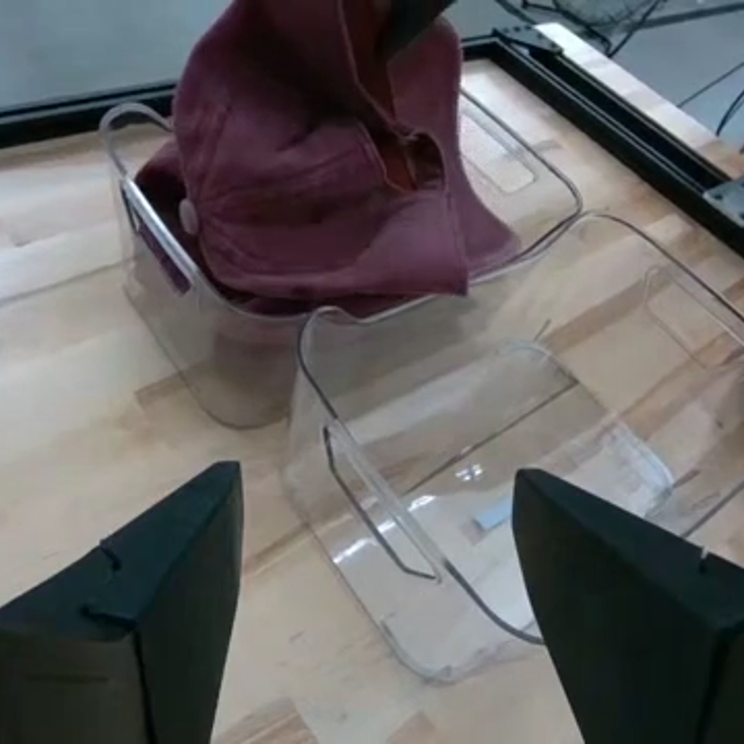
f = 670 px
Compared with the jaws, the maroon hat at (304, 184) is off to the left.
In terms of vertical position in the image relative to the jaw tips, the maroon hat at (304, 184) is further up.
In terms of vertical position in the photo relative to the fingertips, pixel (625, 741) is further down.
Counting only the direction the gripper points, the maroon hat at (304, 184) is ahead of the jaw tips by 26.4 centimeters.
